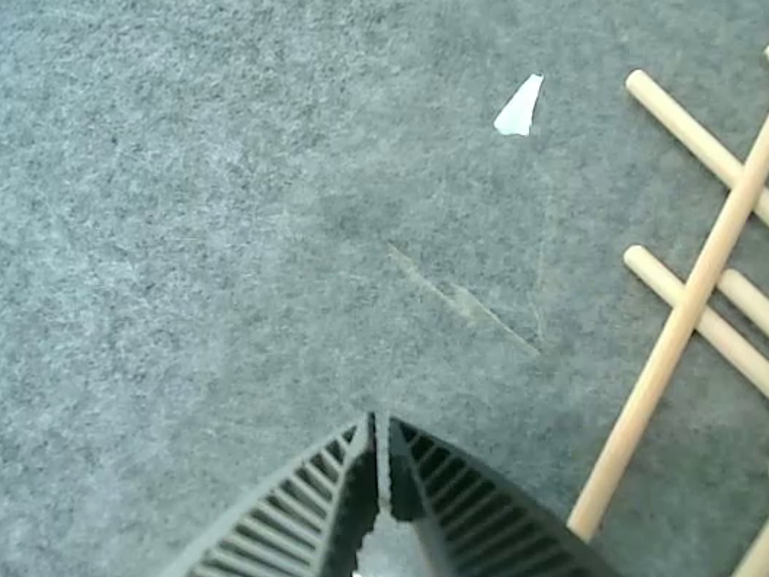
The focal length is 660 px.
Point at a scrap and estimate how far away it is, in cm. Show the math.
Pixel: (519, 106)
Opposite edges: (509, 135), (523, 82)
Apparent size = √((523 − 509)² + (135 − 82)²) = 55 px
Actual size ≈ 1.3 cm
Depth = focal length × actual size / apparent size = 660 × 1.3 / 55 = 15.6 cm
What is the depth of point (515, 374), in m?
0.141
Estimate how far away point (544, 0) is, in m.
0.151
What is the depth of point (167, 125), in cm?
15.8
